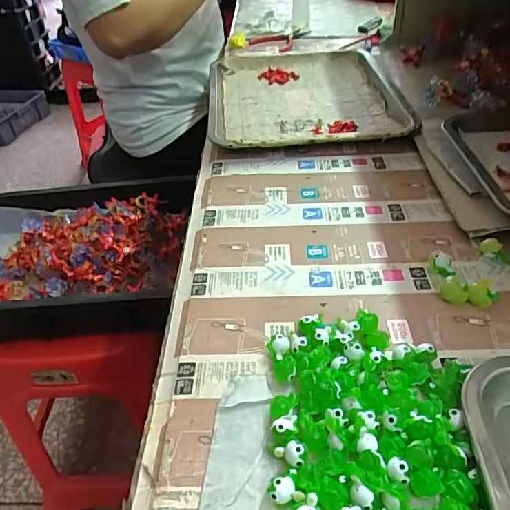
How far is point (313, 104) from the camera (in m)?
0.638
